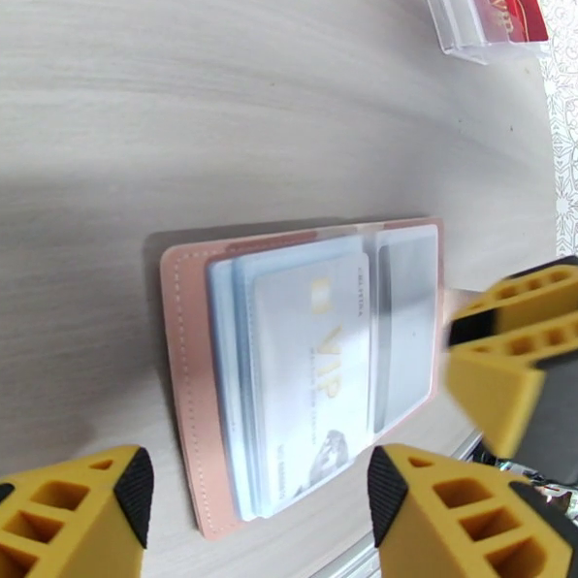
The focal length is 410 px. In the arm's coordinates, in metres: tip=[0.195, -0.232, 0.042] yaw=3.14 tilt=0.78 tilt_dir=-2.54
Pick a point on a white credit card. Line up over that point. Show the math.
White credit card: pixel (312, 308)
Where the gripper would land: (187, 434)
Error right in the picture ≈ 0.042 m
Error up in the picture ≈ 0.035 m
Picture right, in the arm's axes = (cos(yaw), sin(yaw)) = (cos(3.14), sin(3.14)) = (-1.000, 0.002)
Picture up, in the arm's axes = (-sin(yaw), cos(yaw)) = (-0.002, -1.000)
Move = error right × picture right + error up × picture up = 0.042 × (-1.000, 0.002) + 0.035 × (-0.002, -1.000) = (-0.042, -0.035) m
Target = tip + move = (0.195, -0.232) + (-0.042, -0.035) = (0.153, -0.267) m
Length of the move = √((-0.042)² + (-0.035)²) = 0.055 m
Lined up before the move (within 0.02 m)? 0.055 ≥ 0.02, so no
